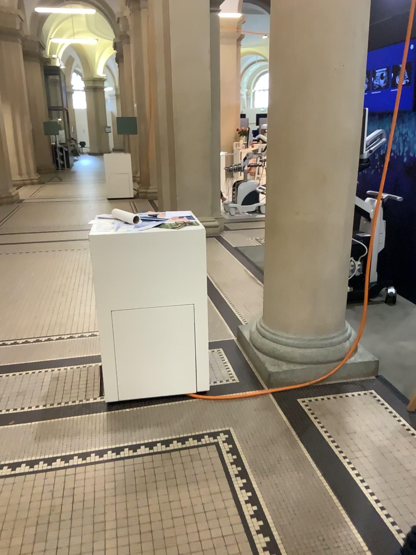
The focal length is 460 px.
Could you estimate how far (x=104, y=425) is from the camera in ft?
8.07

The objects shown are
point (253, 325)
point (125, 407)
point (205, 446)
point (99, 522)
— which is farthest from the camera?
point (253, 325)

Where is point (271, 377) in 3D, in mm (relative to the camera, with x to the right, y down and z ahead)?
(379, 619, 2828)

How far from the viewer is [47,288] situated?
4.55m

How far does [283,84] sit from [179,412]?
1.87 m

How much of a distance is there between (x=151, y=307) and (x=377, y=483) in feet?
4.48

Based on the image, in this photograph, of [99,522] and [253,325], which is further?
[253,325]

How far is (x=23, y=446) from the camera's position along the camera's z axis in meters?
2.31

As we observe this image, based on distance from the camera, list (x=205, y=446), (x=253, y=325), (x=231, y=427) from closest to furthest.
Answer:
(x=205, y=446) < (x=231, y=427) < (x=253, y=325)

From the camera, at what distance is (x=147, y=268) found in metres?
2.44

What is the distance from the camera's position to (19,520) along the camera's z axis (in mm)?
1881

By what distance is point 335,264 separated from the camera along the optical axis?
276 cm

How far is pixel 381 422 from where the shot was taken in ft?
8.01

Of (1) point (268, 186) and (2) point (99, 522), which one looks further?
(1) point (268, 186)

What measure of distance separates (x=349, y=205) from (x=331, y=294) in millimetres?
539

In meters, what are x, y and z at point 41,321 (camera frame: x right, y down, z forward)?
(-1.39, 0.37, 3.85)

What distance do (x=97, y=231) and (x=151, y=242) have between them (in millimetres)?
286

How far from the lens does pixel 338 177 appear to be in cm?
259

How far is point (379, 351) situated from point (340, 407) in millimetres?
801

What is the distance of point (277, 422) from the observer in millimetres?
2455

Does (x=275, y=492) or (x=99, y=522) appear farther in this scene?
(x=275, y=492)

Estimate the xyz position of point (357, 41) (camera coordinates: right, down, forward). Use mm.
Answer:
(773, -1219, 2406)

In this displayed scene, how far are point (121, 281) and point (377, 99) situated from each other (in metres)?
1.70
